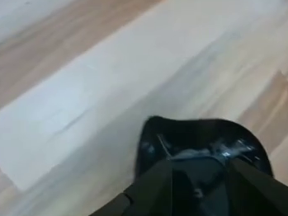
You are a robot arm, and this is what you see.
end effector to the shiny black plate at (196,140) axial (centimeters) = 4
